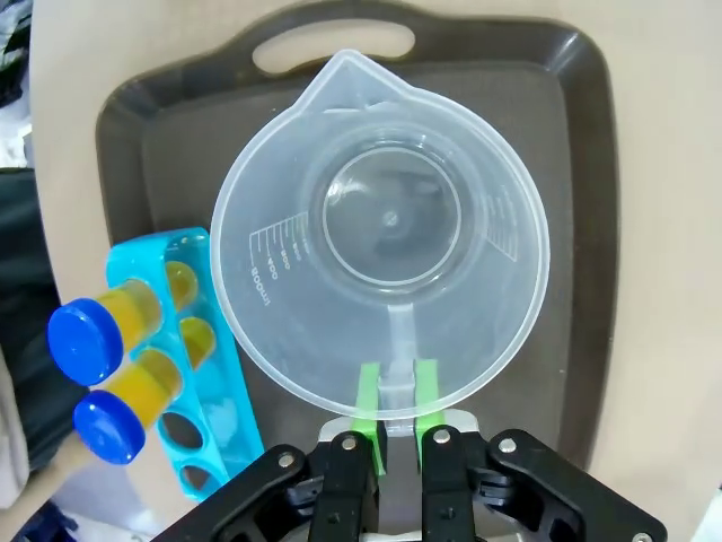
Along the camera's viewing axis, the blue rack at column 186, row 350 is 19.4 cm out.
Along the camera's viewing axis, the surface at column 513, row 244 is 12.6 cm out.
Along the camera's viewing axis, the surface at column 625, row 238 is 21.9 cm out.
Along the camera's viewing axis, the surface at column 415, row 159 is 19.0 cm out.
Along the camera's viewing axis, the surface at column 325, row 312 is 16.3 cm out.
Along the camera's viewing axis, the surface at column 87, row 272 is 24.8 cm out.
